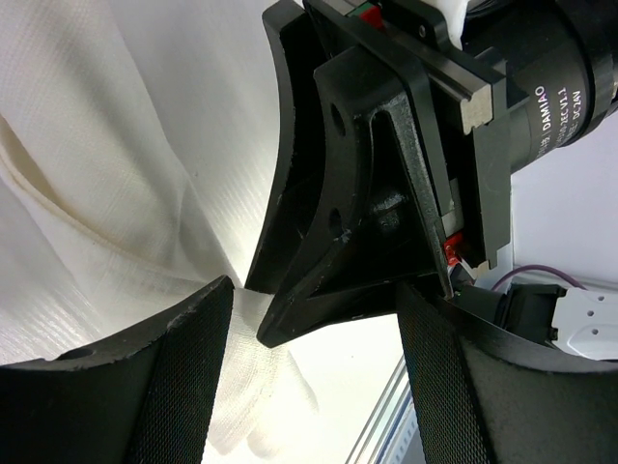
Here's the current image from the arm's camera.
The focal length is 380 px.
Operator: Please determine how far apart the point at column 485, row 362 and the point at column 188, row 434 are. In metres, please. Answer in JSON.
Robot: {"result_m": 0.076}
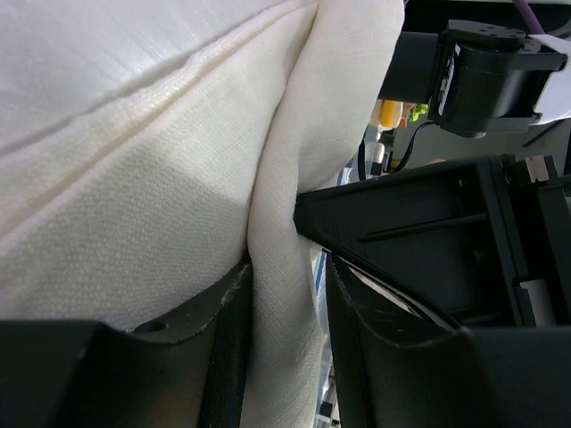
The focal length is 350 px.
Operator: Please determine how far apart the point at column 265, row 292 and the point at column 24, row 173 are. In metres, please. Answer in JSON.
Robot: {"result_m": 0.089}
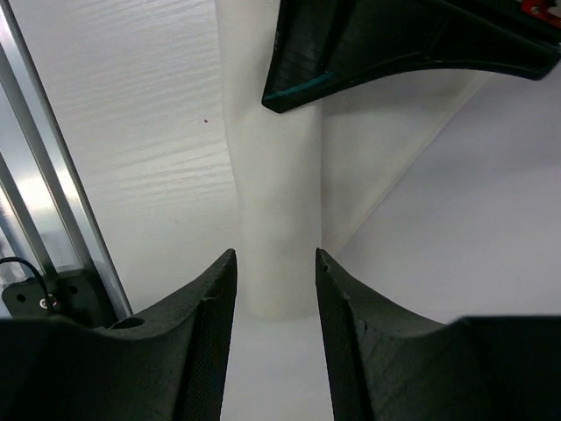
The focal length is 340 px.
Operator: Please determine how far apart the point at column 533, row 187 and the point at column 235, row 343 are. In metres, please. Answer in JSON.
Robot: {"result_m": 0.235}
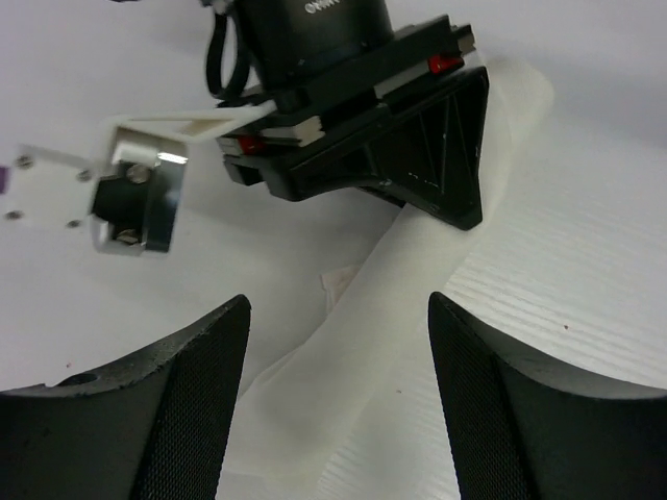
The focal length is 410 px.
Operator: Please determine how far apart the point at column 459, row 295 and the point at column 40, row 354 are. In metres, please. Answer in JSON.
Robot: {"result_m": 0.253}
